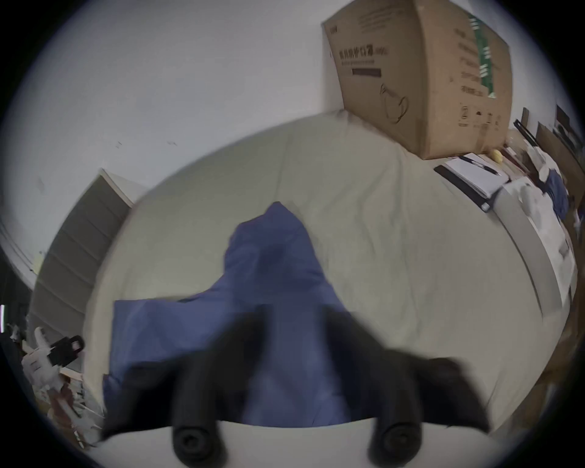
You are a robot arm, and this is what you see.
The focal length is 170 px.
> Which would the camera see as farther away: point (246, 228) or point (368, 301)?
point (246, 228)
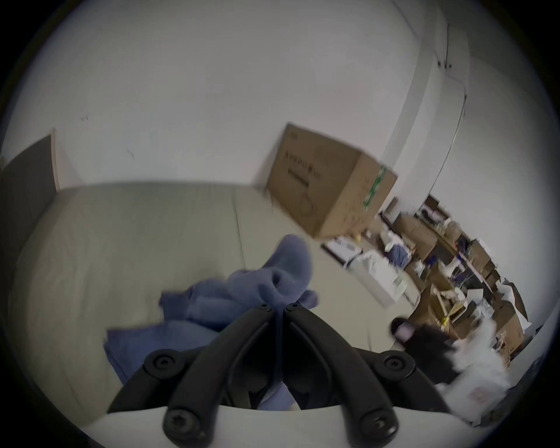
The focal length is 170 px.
> Which would the camera see as farther away: point (411, 203) or point (376, 243)?
point (411, 203)
